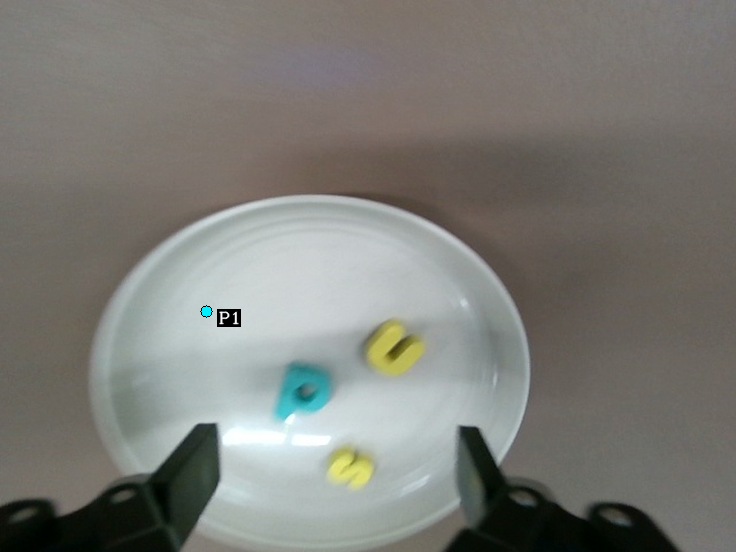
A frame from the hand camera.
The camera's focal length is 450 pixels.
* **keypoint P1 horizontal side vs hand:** left
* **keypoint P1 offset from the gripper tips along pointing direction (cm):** 4.9
